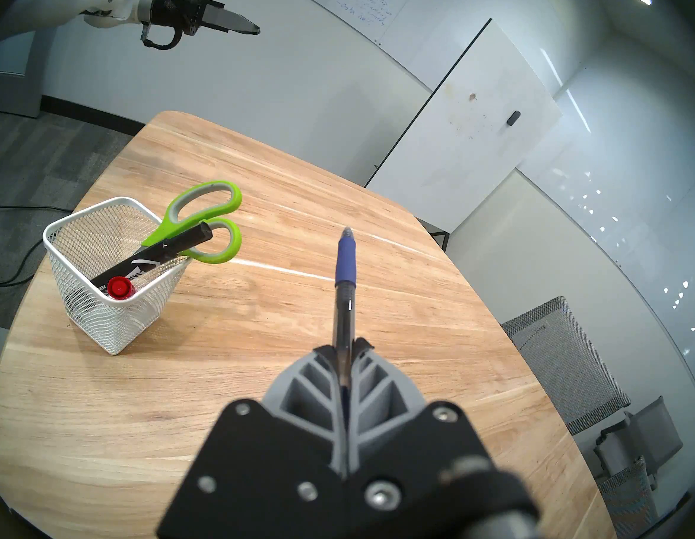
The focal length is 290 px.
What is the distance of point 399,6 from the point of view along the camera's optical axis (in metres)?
1.594

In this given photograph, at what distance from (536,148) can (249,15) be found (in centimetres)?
267.5

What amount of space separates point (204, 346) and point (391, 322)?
34.9cm

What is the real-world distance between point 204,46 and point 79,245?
76.31 inches

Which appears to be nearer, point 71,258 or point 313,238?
point 71,258

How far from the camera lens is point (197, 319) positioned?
32.9 centimetres

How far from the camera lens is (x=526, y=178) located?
2625 mm

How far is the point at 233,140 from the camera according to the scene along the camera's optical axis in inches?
27.88

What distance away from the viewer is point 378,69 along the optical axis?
74.55 inches

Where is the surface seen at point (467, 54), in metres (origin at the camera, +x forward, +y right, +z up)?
(1.691, 0.789, 1.403)

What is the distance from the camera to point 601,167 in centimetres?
208.4

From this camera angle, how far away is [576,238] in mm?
2191

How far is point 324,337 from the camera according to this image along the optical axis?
1.410 feet

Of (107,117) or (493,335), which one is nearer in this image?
(493,335)

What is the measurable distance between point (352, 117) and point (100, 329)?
2.252 meters

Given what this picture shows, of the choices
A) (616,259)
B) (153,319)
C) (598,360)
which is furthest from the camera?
(616,259)

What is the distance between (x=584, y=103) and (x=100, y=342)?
3.522 meters

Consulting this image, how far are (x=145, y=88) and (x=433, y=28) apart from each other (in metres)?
1.940

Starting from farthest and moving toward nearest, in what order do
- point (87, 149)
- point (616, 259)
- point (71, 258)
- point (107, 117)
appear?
point (616, 259) → point (107, 117) → point (87, 149) → point (71, 258)

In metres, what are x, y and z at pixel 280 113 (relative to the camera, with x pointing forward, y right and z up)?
(1.945, -0.466, 1.099)

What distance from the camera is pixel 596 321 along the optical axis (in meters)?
1.958

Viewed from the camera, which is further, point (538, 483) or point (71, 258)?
point (538, 483)

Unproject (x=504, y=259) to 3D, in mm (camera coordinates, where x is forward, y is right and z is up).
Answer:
(2676, 1497, 104)
